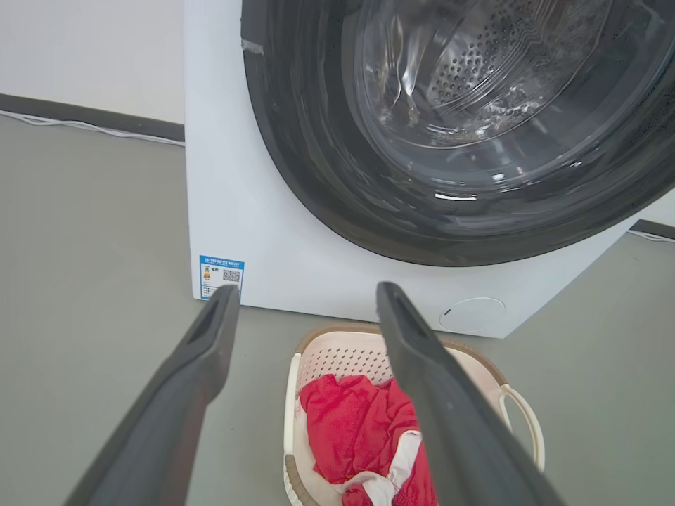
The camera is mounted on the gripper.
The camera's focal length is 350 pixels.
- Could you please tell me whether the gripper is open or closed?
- It is open.
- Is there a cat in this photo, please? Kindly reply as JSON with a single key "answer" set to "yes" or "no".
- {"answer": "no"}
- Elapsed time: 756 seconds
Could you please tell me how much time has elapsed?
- The elapsed time is 756 seconds.
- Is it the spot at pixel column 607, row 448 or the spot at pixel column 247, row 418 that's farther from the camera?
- the spot at pixel column 607, row 448
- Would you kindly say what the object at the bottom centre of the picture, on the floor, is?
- It is a laundry basket with red and white fabric inside.
